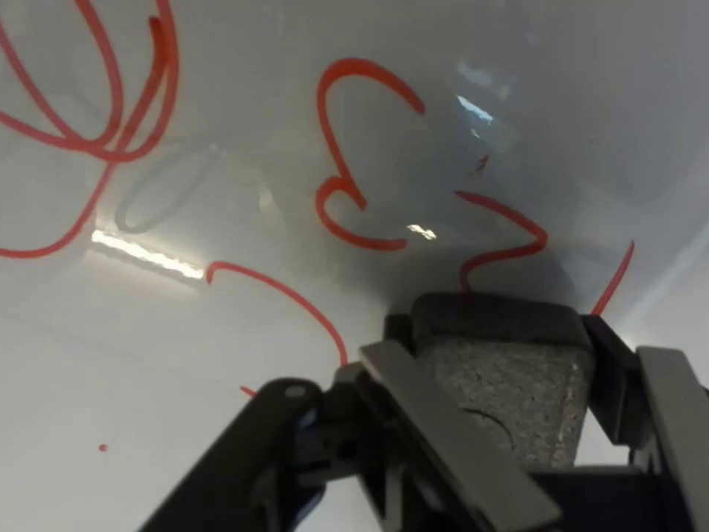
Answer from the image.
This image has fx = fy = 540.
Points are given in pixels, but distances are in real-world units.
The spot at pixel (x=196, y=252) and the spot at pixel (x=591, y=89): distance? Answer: 11.4 centimetres
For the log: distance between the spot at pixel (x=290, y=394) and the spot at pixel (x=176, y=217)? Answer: 6.5 centimetres
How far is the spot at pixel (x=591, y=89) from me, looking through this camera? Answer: 13.3 centimetres
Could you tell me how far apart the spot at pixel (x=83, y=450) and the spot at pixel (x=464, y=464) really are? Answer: 16.0 centimetres
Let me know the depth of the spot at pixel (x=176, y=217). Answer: 15.0 centimetres
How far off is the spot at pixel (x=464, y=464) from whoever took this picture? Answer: 8.3 centimetres
